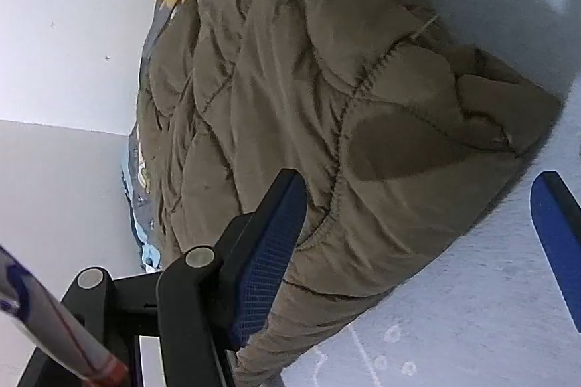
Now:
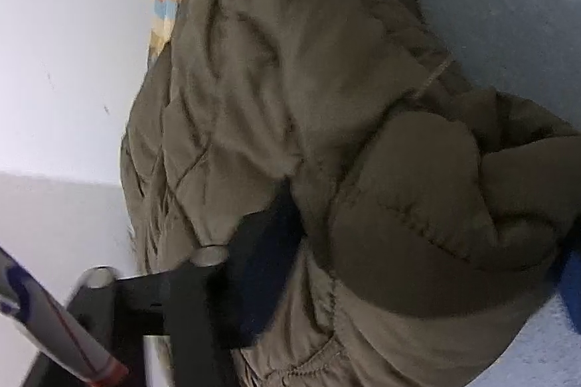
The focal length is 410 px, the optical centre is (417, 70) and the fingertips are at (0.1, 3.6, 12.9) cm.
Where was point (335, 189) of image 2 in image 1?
[352, 93]
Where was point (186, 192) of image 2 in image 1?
[214, 112]
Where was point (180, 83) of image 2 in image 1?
[211, 24]
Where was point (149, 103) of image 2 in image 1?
[173, 45]
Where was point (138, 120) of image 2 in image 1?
[161, 59]
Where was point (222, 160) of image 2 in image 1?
[240, 85]
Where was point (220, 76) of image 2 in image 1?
[245, 17]
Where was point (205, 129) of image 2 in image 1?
[230, 60]
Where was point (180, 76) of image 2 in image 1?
[211, 18]
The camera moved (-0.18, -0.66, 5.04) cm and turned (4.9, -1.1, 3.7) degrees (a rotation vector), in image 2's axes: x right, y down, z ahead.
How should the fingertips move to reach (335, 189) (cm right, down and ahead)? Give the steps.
Match in image 1: (352, 93)
Lens distortion: too large to triangulate
Depth by eye ~ 9.1 cm
Right of the camera ~ -1.9 cm
Down from the camera ~ 2.8 cm
From the fingertips = (right, down, depth) - fingertips = (-1.9, 2.8, 9.1) - (0.1, 3.6, 12.9) = (-2.0, -0.8, -3.8) cm
Between the fingers? no
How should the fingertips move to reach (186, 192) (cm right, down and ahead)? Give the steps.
Match in image 1: (214, 112)
Lens distortion: too large to triangulate
Depth by eye ~ 14.7 cm
Right of the camera ~ -9.7 cm
Down from the camera ~ 5.1 cm
From the fingertips = (right, down, depth) - fingertips = (-9.7, 5.1, 14.7) - (0.1, 3.6, 12.9) = (-9.8, 1.5, 1.8) cm
Between the fingers? no
